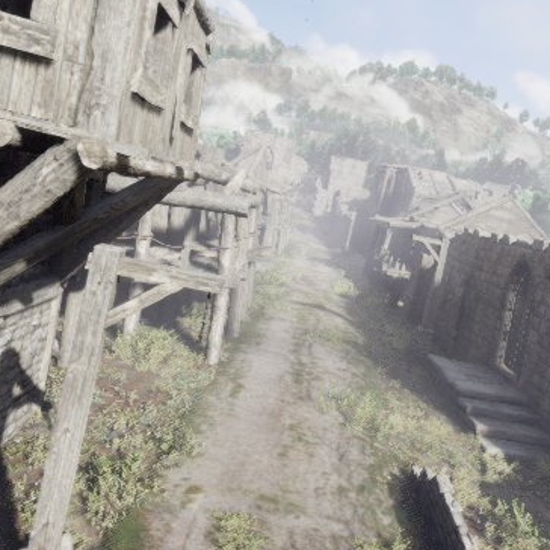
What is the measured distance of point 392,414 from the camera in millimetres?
13192

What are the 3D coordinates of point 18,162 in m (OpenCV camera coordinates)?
(-3.89, -1.80, 7.91)

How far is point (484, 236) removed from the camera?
18.8 m

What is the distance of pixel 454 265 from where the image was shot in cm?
2151

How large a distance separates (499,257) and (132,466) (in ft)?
46.6

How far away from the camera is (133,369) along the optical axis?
45.2ft

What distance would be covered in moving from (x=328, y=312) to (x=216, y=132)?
153 feet

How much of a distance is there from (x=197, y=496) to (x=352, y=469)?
328 centimetres

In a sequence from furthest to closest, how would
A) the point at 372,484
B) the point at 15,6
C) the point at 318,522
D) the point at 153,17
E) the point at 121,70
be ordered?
the point at 372,484 > the point at 318,522 > the point at 15,6 > the point at 153,17 > the point at 121,70

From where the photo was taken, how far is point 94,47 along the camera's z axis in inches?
203

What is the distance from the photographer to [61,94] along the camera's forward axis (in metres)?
5.33

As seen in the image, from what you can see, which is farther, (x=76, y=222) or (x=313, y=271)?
(x=313, y=271)

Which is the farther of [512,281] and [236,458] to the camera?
[512,281]

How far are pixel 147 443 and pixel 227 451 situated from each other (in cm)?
163

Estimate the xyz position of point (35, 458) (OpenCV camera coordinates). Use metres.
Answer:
(-4.11, 3.13, 9.73)

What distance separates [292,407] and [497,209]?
75.8 ft

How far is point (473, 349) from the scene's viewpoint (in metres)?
18.6

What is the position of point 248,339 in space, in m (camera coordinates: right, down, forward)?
(-0.77, 2.06, 17.02)

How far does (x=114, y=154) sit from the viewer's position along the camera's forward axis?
5.41 meters

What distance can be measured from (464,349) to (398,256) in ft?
64.0

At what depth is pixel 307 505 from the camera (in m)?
9.38

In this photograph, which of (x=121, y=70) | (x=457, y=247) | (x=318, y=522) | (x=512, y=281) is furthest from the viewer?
(x=457, y=247)

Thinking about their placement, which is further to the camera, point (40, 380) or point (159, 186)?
point (40, 380)
